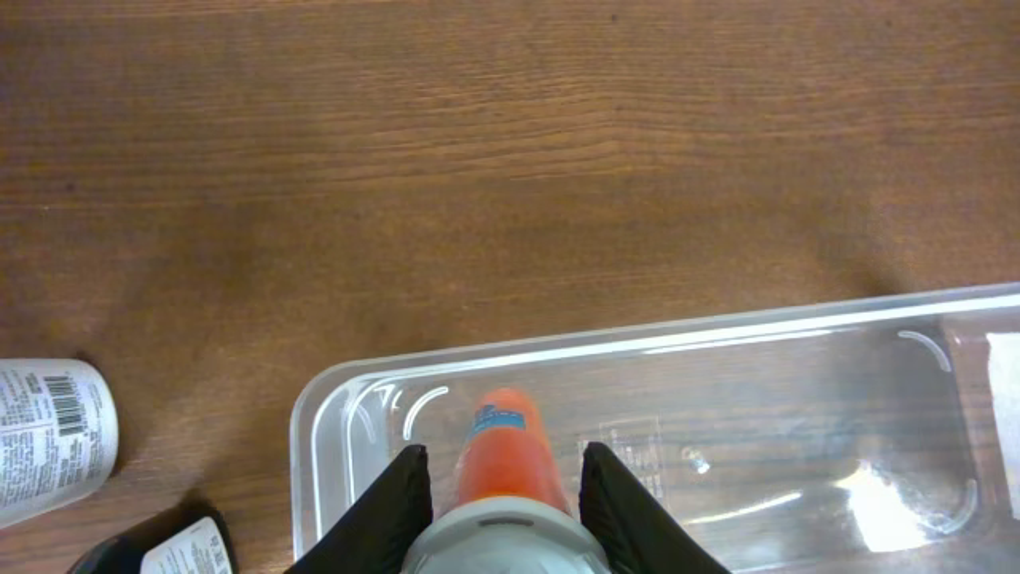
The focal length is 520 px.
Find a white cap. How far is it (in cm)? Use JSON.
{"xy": [504, 534], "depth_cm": 7.0}
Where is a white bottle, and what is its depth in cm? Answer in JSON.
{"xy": [58, 415], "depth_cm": 20.8}
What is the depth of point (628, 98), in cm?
28.2
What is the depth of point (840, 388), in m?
0.27
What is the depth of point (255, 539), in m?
0.24
